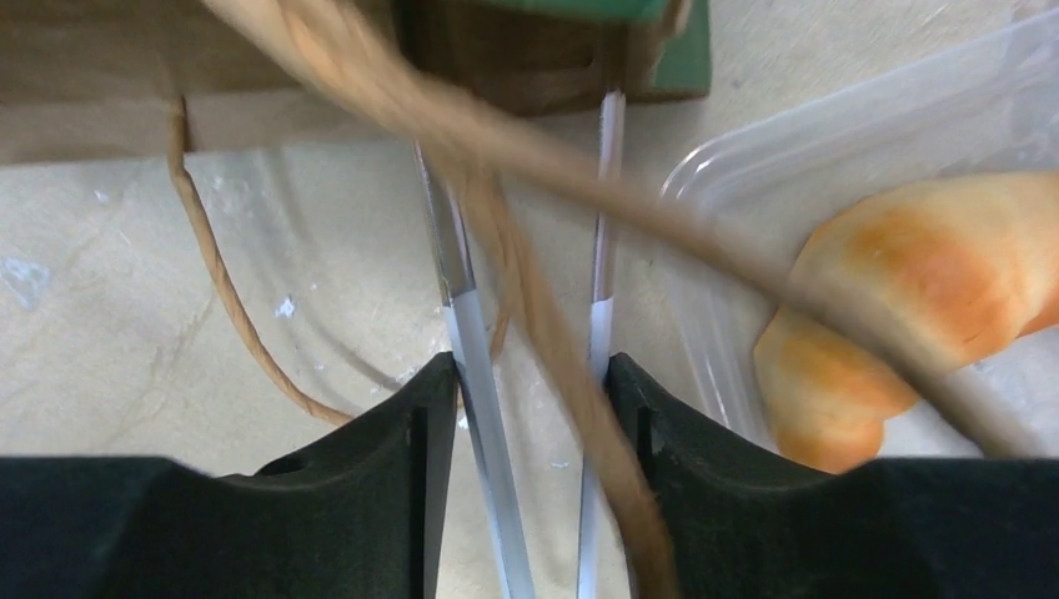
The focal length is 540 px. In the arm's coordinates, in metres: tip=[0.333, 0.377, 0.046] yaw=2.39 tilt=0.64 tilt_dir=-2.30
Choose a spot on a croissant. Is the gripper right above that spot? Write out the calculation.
Croissant: pixel (939, 248)
Going straight down, the gripper lands at: (537, 336)
Gap right in the picture ≈ 0.100 m
Gap up in the picture ≈ 0.032 m
Picture right, in the arm's axes = (cos(yaw), sin(yaw)) = (cos(2.39), sin(2.39)) = (-0.731, 0.683)
Picture up, in the arm's axes = (-sin(yaw), cos(yaw)) = (-0.683, -0.731)
Move = gap right × picture right + gap up × picture up = 0.100 × (-0.731, 0.683) + 0.032 × (-0.683, -0.731) = (-0.095, 0.045) m
Target = tip + move = (0.333, 0.377) + (-0.095, 0.045) = (0.238, 0.422) m
Length of the move = √((-0.095)² + 0.045²) = 0.105 m
Lined up (within 0.02 m)? 0.105 ≥ 0.02, so no
